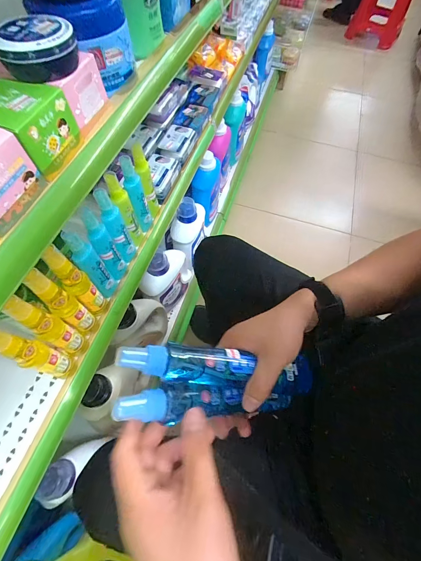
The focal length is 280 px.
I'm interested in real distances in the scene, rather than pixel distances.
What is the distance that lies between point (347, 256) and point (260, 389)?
131.8 centimetres

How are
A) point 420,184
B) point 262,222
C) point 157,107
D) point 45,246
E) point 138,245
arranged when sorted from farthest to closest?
point 420,184
point 262,222
point 157,107
point 138,245
point 45,246

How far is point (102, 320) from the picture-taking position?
0.515 m

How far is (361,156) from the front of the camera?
58.16 inches

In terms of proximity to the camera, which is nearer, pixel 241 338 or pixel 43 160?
pixel 43 160

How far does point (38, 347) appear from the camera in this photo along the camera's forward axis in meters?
0.378

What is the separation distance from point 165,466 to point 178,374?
0.086 metres

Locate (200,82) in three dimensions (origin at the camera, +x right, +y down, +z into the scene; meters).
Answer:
(-0.030, -0.602, 0.800)

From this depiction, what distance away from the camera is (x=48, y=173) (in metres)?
0.273

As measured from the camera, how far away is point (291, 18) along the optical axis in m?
1.831

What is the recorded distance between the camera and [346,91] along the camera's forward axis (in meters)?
1.968

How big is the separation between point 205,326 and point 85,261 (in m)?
0.701

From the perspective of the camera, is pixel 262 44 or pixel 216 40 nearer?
pixel 216 40

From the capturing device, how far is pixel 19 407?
45.2cm

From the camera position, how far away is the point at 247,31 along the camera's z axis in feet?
3.421

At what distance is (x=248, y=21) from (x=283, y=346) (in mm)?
1356

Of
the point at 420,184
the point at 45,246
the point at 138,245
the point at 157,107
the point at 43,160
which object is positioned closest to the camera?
the point at 43,160

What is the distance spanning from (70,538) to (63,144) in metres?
0.746

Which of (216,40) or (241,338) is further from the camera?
(216,40)

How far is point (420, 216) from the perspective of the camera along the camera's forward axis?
1.620 metres

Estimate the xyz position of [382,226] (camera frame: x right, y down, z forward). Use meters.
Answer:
(1.042, -0.332, 1.657)

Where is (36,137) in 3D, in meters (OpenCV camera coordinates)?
(-0.156, -0.129, 0.246)

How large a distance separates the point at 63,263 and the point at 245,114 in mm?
1241
